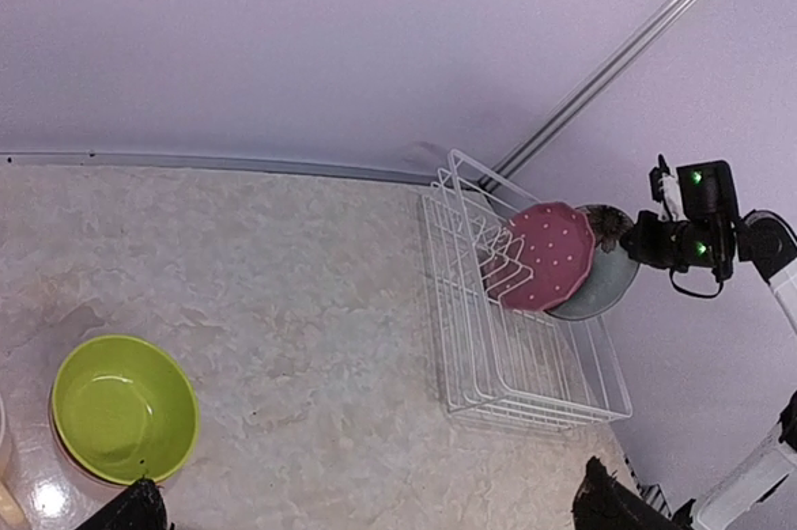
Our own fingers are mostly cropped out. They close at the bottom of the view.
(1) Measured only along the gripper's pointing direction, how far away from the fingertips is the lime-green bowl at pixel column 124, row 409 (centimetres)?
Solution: 19.3 cm
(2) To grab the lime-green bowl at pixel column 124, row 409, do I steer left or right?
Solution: left
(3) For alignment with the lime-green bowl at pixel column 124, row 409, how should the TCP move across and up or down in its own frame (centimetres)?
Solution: left by 18.9 cm and down by 16.1 cm
